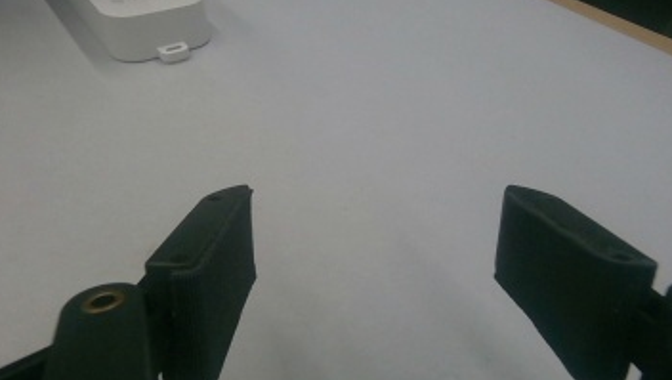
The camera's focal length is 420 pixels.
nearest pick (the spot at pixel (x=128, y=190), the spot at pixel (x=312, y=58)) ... spot at pixel (x=128, y=190)
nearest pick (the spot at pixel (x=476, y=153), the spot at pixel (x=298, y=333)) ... spot at pixel (x=298, y=333)
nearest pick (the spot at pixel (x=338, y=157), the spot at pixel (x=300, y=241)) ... spot at pixel (x=300, y=241)
